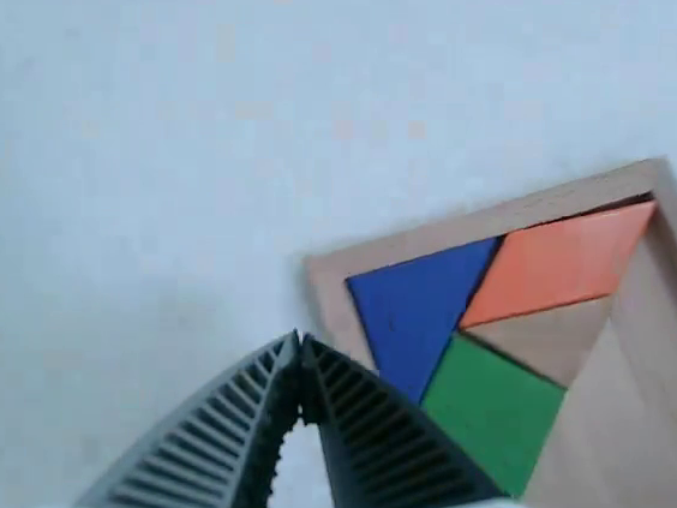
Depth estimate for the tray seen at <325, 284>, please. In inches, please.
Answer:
The depth is 6.3 in.
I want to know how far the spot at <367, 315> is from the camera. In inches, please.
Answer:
The depth is 6.1 in.
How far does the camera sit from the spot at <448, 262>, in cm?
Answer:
The spot at <448, 262> sits about 15.9 cm away.
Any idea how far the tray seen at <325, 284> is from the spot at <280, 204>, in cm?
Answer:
Best guess: 2.8 cm.
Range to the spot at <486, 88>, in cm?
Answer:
The camera is 16.7 cm from the spot at <486, 88>.
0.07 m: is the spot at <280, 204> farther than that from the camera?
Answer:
yes
